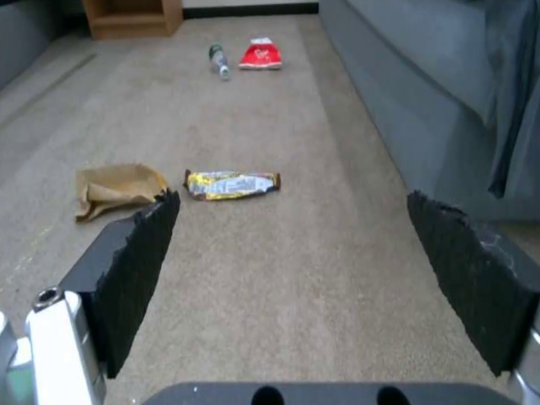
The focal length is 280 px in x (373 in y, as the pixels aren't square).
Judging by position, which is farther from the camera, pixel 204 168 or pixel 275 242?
pixel 204 168

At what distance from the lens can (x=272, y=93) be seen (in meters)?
0.910

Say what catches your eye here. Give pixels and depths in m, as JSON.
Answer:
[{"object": "yellow-silver wrapper", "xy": [232, 185], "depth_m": 0.580}, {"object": "brown paper bag", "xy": [113, 186], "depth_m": 0.536}, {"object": "green-label bottle", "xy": [218, 59], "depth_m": 1.005}]

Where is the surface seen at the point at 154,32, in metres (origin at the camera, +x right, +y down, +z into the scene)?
(-0.583, -0.646, 1.406)

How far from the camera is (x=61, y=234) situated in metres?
0.512

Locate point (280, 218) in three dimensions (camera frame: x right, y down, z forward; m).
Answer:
(0.020, 0.022, 0.526)

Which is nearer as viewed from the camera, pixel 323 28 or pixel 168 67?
pixel 168 67

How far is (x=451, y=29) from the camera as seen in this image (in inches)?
14.99

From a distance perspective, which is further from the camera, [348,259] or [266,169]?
[266,169]

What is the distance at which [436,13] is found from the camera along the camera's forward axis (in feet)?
1.368

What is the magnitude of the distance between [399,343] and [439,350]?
0.162ft

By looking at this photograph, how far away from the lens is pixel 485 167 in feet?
1.341

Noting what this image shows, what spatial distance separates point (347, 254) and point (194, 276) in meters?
0.252

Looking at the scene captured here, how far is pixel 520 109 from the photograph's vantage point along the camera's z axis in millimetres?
329

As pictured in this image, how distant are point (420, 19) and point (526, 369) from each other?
498mm

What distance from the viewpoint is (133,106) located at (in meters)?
0.875

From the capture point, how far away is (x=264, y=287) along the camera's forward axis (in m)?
0.429

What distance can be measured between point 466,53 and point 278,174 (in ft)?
1.179
